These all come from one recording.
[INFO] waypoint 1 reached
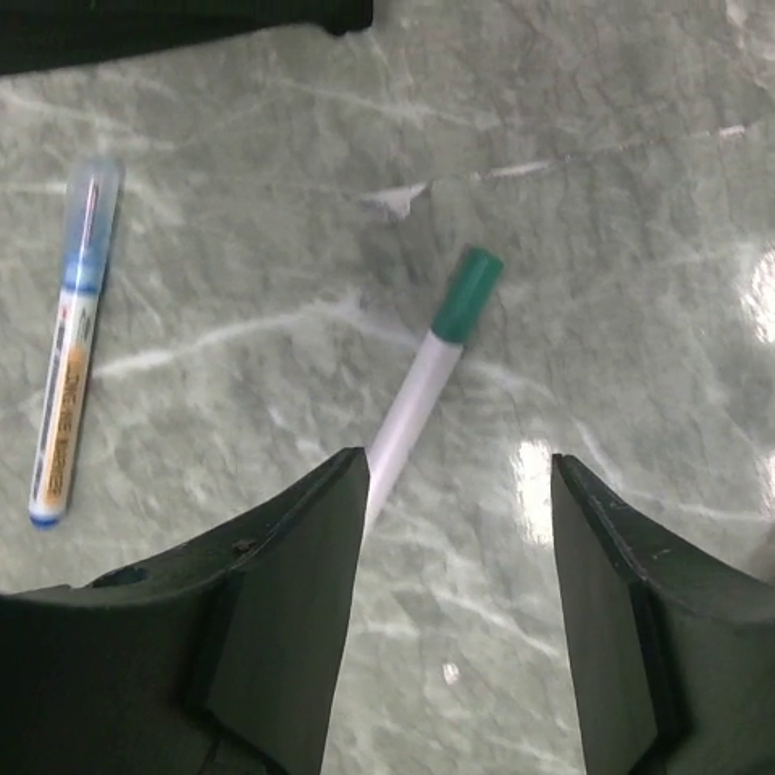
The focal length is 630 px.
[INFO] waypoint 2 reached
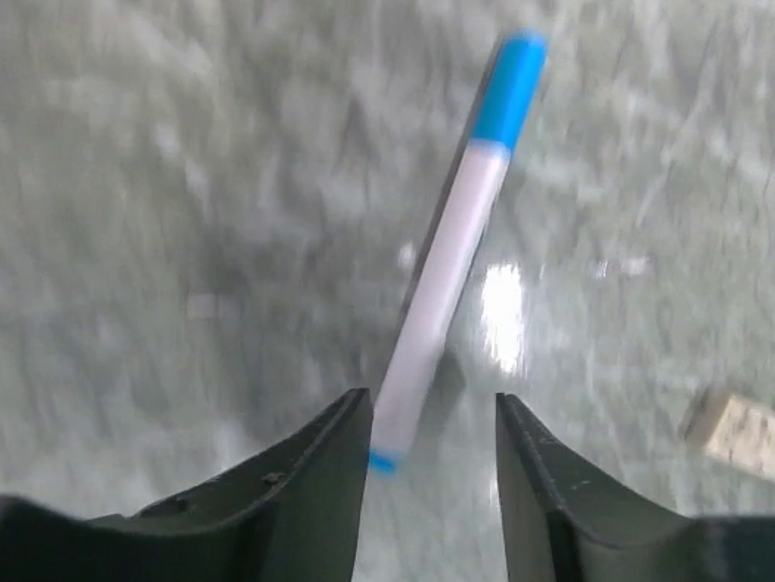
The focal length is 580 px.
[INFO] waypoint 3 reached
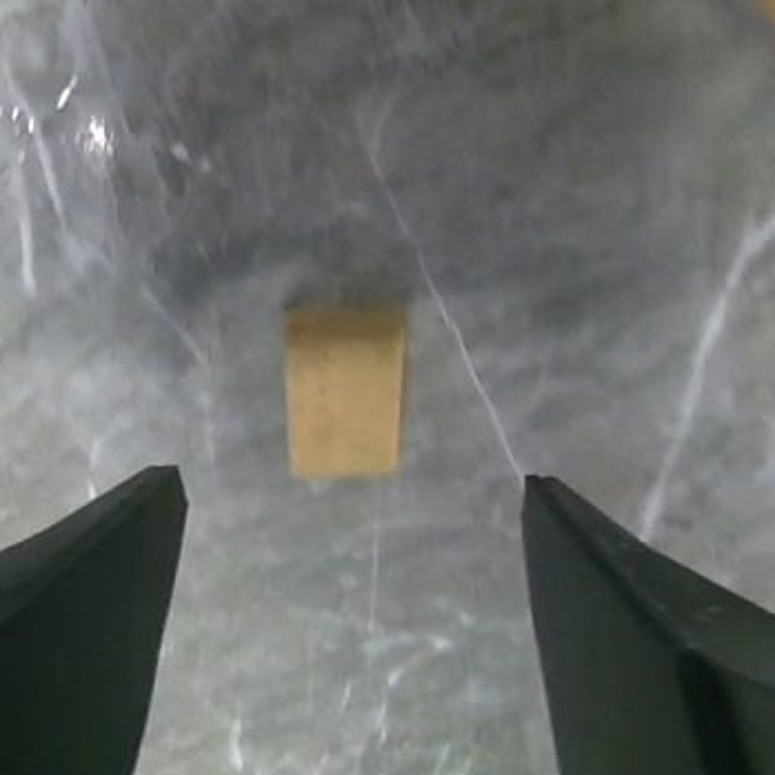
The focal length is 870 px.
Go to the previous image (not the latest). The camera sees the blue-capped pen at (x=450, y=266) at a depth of 16.2cm.
